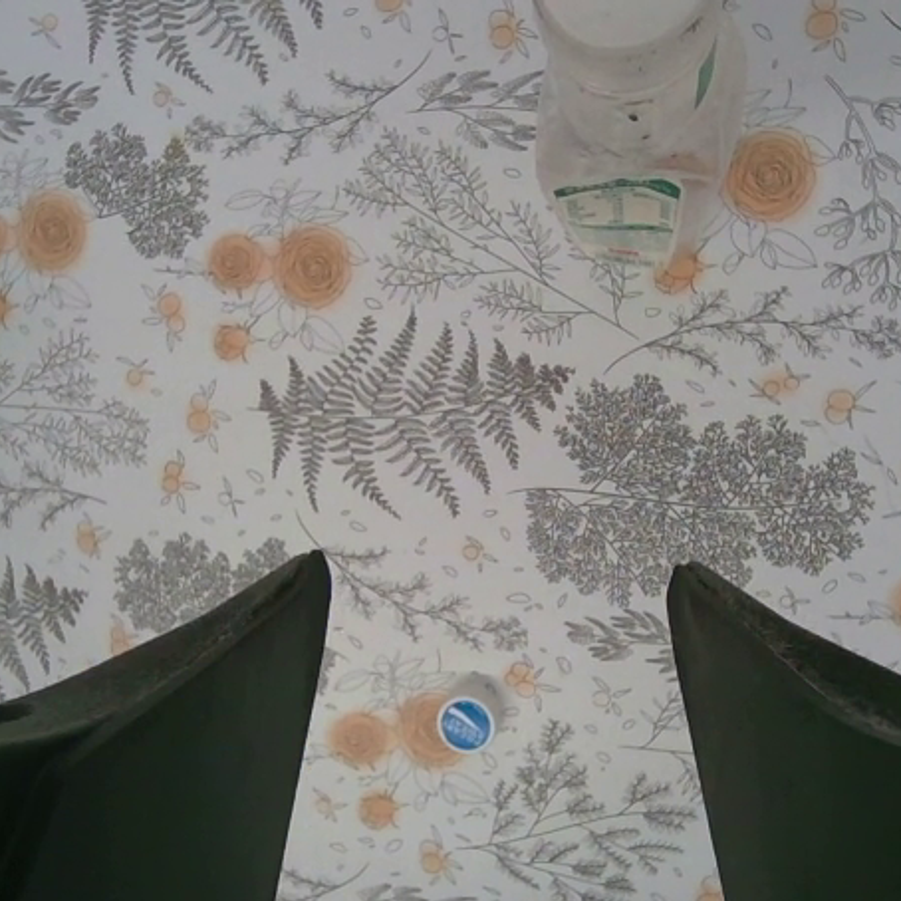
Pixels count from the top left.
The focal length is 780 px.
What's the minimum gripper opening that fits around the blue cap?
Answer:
Something like 2.7 centimetres.
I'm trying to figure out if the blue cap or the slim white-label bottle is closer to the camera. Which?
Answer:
The slim white-label bottle is nearer the lens.
